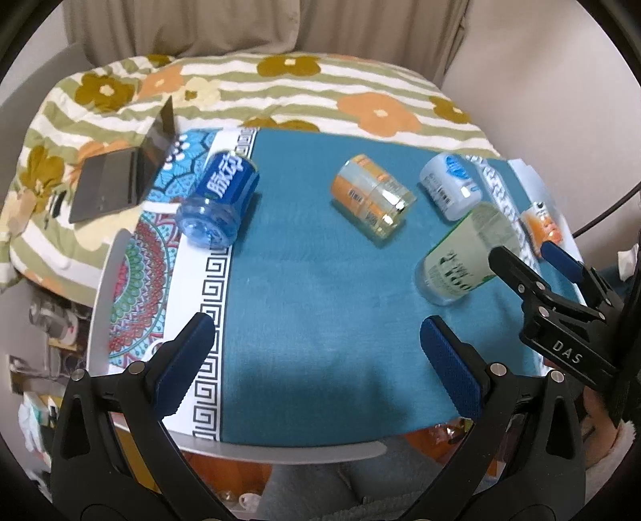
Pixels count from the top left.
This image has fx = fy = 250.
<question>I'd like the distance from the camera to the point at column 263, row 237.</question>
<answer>25.9 centimeters.</answer>
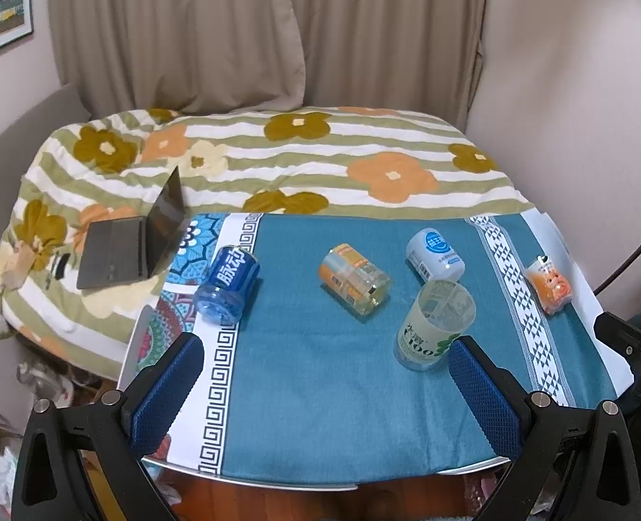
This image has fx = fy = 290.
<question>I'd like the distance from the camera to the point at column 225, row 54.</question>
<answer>105.2 centimeters.</answer>
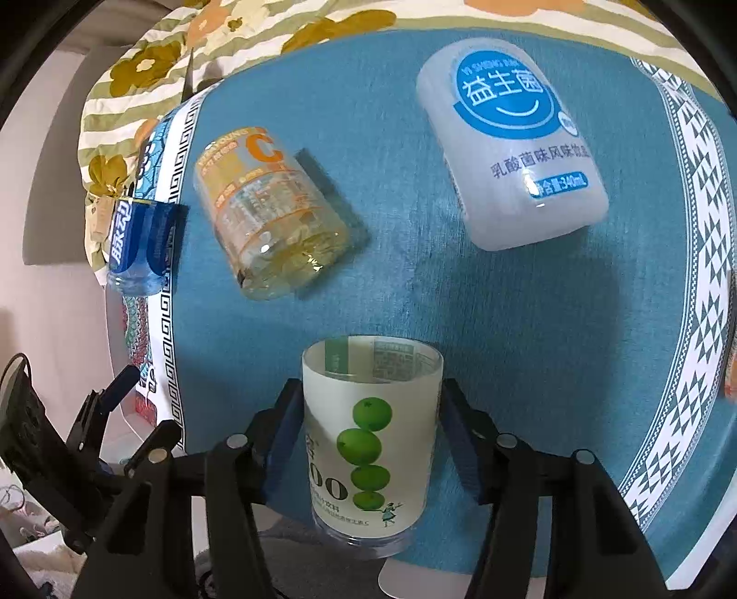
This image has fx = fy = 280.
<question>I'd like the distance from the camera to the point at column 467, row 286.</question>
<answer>13.2 centimeters.</answer>
